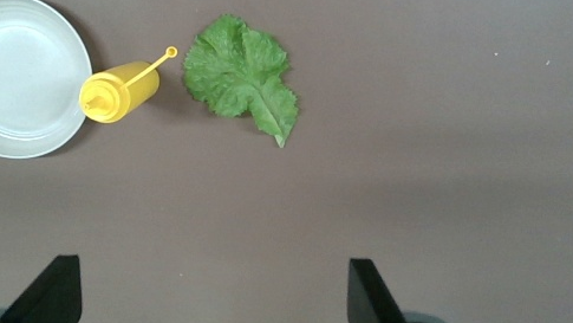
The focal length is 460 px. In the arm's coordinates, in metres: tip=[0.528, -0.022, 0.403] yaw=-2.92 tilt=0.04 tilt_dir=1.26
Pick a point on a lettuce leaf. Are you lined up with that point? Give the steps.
Lettuce leaf: pixel (234, 65)
Where the gripper would land: (243, 103)
Gap right in the picture: about -0.011 m
Gap up in the picture: about 0.043 m
Picture right, in the arm's axes = (cos(yaw), sin(yaw)) = (cos(-2.92), sin(-2.92)) = (-0.976, -0.220)
Picture up, in the arm's axes = (-sin(yaw), cos(yaw)) = (0.220, -0.976)
Move = gap right * picture right + gap up * picture up = -0.011 * (-0.976, -0.220) + 0.043 * (0.220, -0.976) = (0.020, -0.040) m
Goal = tip + move = (0.528, -0.022) + (0.020, -0.040) = (0.548, -0.062) m
Distance to move = sqrt(0.020^2 + (-0.040)^2) = 0.045 m
Lined up (within 0.02 m)? 0.045 >= 0.02, so no
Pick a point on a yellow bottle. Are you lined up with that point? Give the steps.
Yellow bottle: pixel (112, 91)
Where the gripper would land: (243, 103)
Gap right in the picture: about -0.114 m
Gap up in the picture: about 0.032 m
Picture right, in the arm's axes = (cos(yaw), sin(yaw)) = (cos(-2.92), sin(-2.92)) = (-0.976, -0.220)
Picture up, in the arm's axes = (-sin(yaw), cos(yaw)) = (0.220, -0.976)
Move = gap right * picture right + gap up * picture up = -0.114 * (-0.976, -0.220) + 0.032 * (0.220, -0.976) = (0.118, -0.006) m
Goal = tip + move = (0.528, -0.022) + (0.118, -0.006) = (0.646, -0.028) m
Distance to move = sqrt(0.118^2 + (-0.006)^2) = 0.118 m
Lined up (within 0.02 m)? 0.118 >= 0.02, so no
